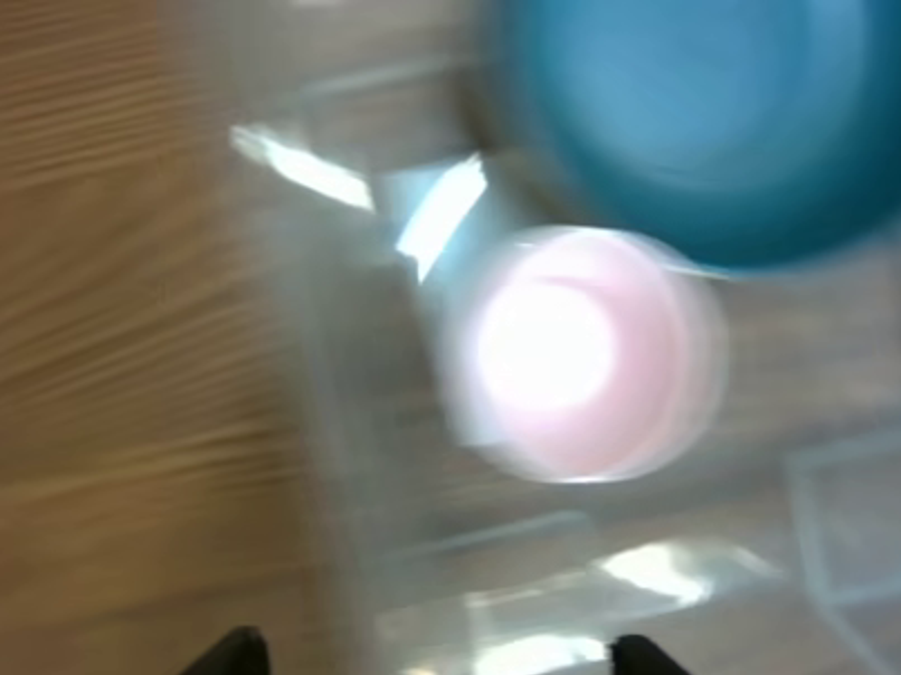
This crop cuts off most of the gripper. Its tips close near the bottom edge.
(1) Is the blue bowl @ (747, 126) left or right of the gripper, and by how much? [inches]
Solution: Right by 4.8 inches
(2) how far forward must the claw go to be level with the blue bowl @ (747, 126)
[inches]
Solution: About 9.5 inches
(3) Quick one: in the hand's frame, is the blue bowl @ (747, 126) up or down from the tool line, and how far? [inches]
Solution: Up by 1.8 inches
